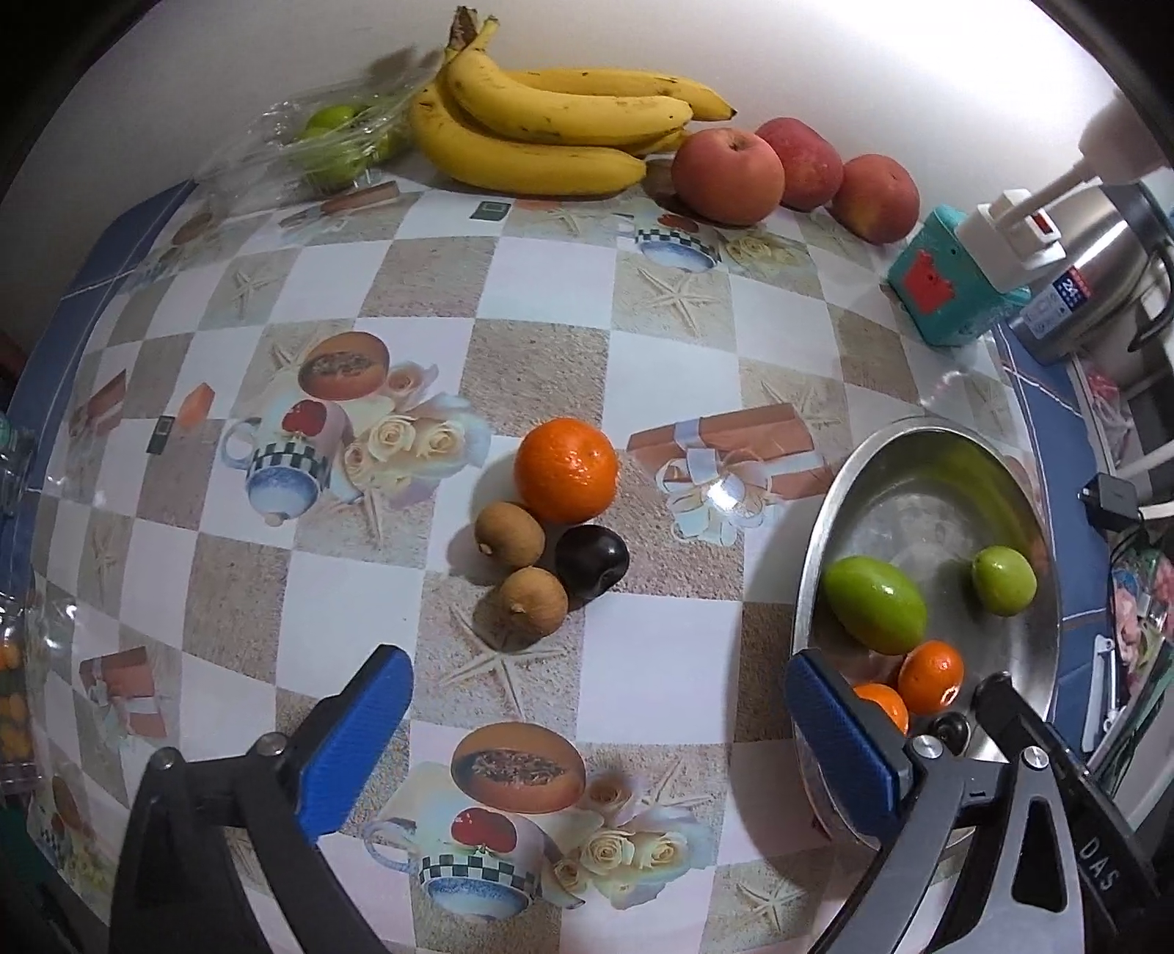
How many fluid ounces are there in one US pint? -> There are 16 US fluid ounces in one US pint.
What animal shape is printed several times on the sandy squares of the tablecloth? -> A starfish
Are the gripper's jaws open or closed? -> The gripper's jaws are open.
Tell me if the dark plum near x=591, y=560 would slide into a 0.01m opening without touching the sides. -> No
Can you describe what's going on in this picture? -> A gripper is held over a table with a patterned cloth, where a small group of fruit sits in the middle, a metal tray holds more fruit on the right, and bananas and other fruit are lined up at the back.
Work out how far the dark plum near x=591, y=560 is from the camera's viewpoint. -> Approximately 0.162m
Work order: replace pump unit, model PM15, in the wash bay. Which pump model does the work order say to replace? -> The work order says to replace pump model PM15.
